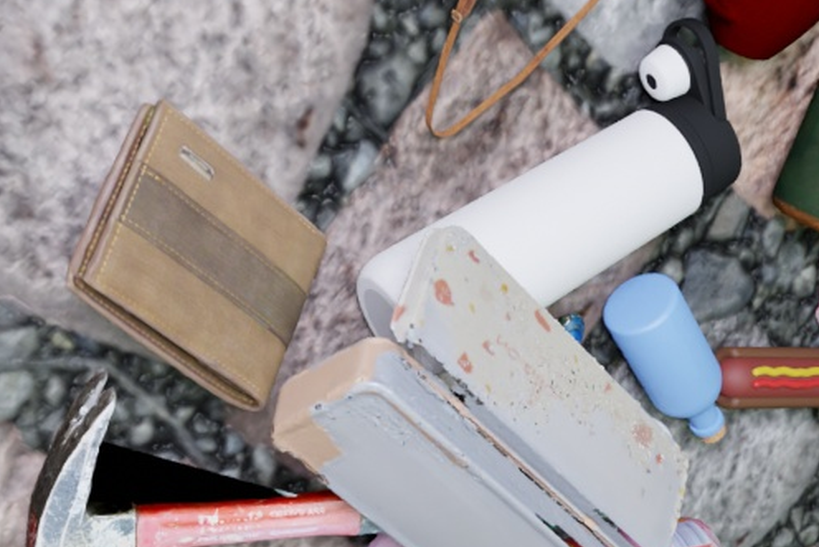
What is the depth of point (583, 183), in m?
0.769
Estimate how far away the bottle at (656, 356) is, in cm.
92.9
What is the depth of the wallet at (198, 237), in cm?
69.6
